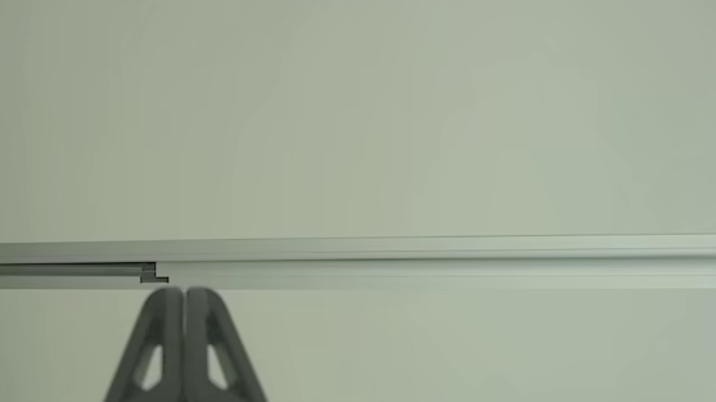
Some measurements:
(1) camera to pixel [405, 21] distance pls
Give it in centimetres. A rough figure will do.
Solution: 68 cm
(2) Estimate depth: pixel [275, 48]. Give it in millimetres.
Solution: 658 mm
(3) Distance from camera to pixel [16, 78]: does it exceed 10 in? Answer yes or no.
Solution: yes
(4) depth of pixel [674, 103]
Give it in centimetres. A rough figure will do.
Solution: 77 cm
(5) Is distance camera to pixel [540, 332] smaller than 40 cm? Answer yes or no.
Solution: no
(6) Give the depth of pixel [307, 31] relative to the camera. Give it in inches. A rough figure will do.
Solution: 26 in
